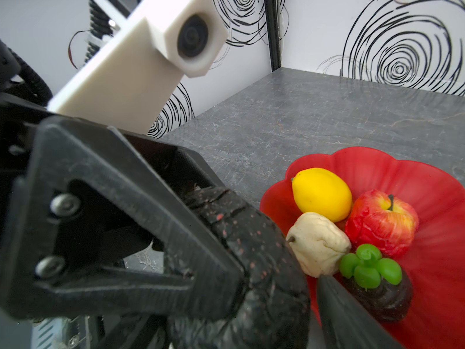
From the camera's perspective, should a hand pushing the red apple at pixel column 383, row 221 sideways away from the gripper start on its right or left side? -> left
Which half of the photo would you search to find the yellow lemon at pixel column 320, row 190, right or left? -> right
